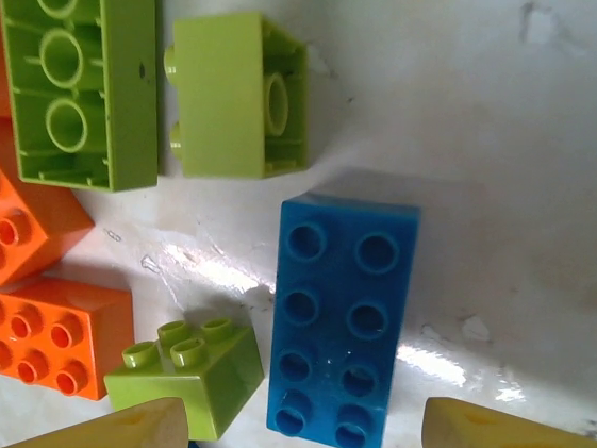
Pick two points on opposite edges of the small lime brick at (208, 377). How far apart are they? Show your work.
Physical span ~ 3.8 cm
Endpoints: (130, 347), (252, 395)
Span in the image = sqrt((252 - 130)**2 + (395 - 347)**2) = 131 px
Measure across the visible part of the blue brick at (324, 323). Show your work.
Physical span ~ 3.1 cm
Endpoints: (273, 317), (399, 332)
Span in the image = sqrt((399 - 273)**2 + (332 - 317)**2) = 127 px
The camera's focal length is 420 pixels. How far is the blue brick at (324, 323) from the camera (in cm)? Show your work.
Distance from the camera = focal length * physical span / span in the image = 420 * 3.1 / 127 = 10.3 cm
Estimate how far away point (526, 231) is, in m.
0.10
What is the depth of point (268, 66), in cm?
10.4
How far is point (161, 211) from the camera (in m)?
0.13
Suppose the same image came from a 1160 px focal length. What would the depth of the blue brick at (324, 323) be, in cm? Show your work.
Distance from the camera = focal length * physical span / span in the image = 1160 * 3.1 / 127 = 28.3 cm
